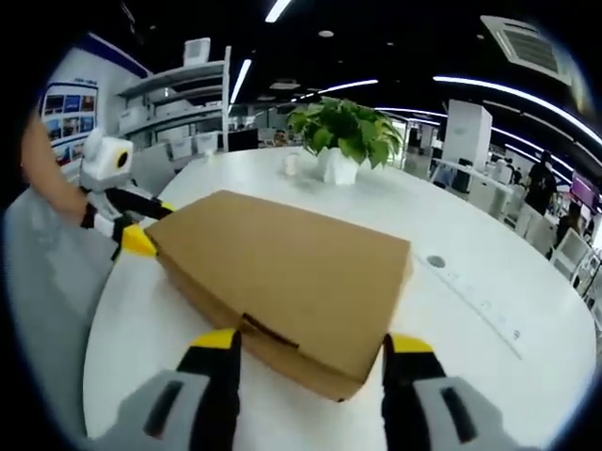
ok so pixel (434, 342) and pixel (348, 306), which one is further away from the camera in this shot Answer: Pixel (434, 342) is the farther one.
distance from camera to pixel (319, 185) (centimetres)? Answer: Roughly 63.6 cm from the viewpoint.
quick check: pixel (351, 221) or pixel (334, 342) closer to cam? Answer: Should be pixel (334, 342).
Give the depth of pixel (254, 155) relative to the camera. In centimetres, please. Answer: Roughly 121.9 cm from the viewpoint.
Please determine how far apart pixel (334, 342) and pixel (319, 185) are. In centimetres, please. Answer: They're about 59.0 cm apart.
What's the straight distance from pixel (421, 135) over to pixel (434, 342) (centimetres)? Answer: I get 650.0 cm.
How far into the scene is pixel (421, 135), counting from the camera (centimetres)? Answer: About 469.3 cm from the camera.
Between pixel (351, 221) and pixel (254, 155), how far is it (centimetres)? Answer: About 106.8 cm, straight-line.
